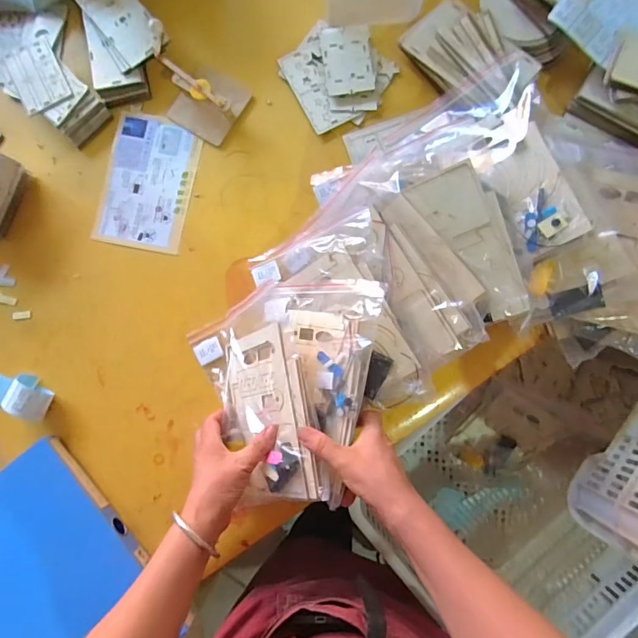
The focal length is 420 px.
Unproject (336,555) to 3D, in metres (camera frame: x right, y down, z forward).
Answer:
(0.032, 0.439, 0.786)

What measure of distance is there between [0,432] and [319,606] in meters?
0.516

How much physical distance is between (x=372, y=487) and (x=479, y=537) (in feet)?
2.179

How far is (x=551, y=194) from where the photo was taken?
52.4 cm

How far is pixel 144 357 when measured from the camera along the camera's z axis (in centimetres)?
63.1

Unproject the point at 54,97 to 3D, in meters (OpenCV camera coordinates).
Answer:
(-0.389, -0.325, 0.623)

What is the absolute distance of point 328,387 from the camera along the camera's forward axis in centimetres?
51.1

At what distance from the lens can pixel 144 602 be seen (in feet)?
1.242

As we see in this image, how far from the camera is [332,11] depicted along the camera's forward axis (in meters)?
0.646

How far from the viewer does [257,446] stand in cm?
50.4

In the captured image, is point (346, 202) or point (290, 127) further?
point (290, 127)

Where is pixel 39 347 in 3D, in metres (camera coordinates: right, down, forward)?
(-0.423, 0.044, 0.642)

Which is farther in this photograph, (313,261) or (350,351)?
(313,261)

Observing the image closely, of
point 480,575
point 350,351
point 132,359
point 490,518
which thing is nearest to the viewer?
point 480,575

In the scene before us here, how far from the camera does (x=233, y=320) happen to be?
58.8 cm

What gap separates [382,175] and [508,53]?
9.71 inches

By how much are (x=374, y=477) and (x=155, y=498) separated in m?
0.354

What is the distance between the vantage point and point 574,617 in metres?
0.675

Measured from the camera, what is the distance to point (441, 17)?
596 millimetres

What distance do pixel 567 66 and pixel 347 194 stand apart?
38.8 cm

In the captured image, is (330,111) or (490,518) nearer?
(330,111)

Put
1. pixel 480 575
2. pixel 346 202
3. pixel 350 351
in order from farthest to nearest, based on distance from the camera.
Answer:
pixel 346 202, pixel 350 351, pixel 480 575

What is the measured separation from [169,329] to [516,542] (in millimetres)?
865
